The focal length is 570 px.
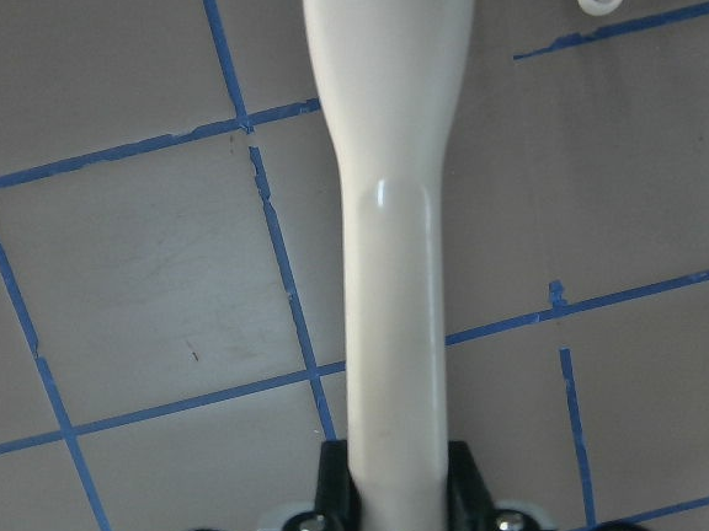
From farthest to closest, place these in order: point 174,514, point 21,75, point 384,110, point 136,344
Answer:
1. point 174,514
2. point 136,344
3. point 21,75
4. point 384,110

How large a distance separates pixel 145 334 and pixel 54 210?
13.4 centimetres

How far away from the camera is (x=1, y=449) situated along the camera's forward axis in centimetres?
53.9

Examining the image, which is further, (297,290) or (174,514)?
(174,514)

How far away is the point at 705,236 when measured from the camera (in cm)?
53.7

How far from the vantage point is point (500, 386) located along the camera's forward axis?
1.827 ft

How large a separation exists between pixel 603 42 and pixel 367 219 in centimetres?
45.2

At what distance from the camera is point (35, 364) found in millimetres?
523

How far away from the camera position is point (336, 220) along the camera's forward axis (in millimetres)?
513

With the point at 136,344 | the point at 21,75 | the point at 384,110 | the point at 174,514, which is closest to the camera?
the point at 384,110

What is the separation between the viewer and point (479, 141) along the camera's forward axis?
50.6 centimetres

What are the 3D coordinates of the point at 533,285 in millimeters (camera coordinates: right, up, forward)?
(168, -19, 537)

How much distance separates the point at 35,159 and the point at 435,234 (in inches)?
18.11

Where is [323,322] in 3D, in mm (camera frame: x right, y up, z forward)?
(-29, -54, 532)

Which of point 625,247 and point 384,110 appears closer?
point 384,110

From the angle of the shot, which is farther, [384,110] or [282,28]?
[282,28]

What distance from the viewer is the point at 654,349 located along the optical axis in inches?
22.00

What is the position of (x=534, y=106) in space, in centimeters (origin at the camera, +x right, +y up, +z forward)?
(15.7, 13.9, 50.2)

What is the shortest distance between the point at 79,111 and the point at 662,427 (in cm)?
62.6

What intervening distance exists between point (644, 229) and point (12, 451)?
63.2cm

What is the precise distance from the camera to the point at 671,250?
0.537 meters

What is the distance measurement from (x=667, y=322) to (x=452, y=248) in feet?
0.742

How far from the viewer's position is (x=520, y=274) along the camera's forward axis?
534 mm
